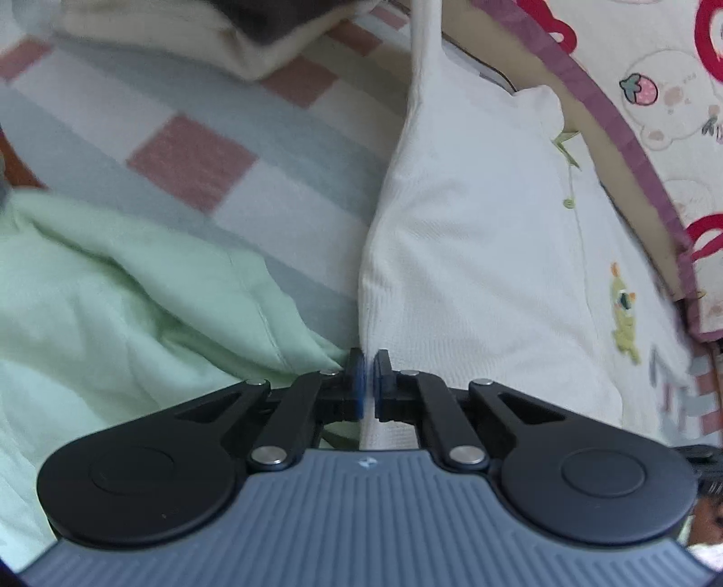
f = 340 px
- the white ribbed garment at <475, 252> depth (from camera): 8.3 inches.
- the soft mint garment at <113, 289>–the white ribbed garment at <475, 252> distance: 8.0 inches.
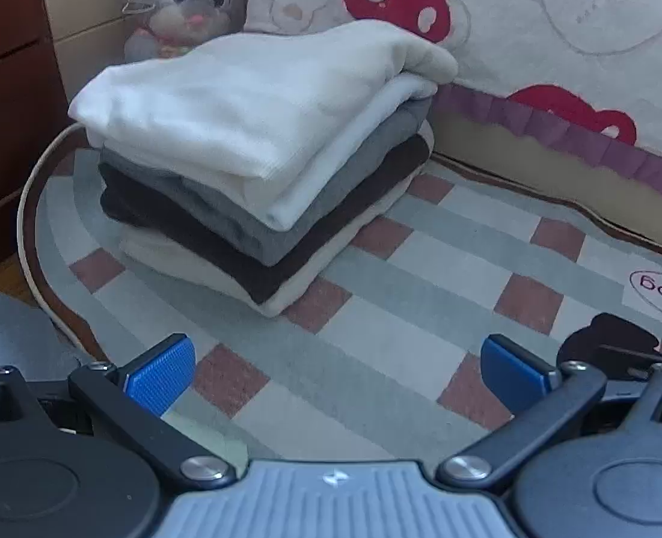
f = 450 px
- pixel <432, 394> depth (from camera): 15.5 inches.
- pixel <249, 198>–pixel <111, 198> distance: 9.3 inches.
